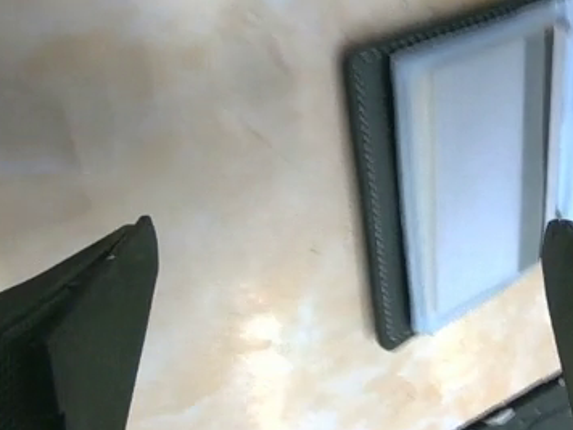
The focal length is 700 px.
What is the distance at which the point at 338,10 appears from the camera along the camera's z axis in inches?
6.82

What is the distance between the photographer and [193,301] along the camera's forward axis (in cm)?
19.1

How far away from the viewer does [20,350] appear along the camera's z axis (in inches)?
3.67

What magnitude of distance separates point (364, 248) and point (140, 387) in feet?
0.24

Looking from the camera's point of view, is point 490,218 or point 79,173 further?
point 490,218

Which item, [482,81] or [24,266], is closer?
[24,266]

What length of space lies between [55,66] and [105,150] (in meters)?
0.02

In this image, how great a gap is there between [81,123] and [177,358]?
2.89 inches

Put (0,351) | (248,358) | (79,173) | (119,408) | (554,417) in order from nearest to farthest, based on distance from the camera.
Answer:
(0,351)
(119,408)
(79,173)
(248,358)
(554,417)

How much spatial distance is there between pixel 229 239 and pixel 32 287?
81mm

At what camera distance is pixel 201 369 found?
203mm

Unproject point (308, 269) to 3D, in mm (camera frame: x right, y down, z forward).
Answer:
(7, 16, 206)

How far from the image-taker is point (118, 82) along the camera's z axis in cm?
15.5

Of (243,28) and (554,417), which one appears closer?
(243,28)

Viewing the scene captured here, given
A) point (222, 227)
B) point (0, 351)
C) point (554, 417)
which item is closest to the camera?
point (0, 351)

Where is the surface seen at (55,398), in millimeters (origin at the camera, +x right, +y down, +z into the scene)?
(-32, 26, 104)

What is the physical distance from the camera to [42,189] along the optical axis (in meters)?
0.16

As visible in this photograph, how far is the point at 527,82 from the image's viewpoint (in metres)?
0.20

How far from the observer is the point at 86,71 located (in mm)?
151

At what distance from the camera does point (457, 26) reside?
0.617 feet

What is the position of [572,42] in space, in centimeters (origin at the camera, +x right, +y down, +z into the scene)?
(9.0, -5.4, 20.8)

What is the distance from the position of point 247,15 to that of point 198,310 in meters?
0.08
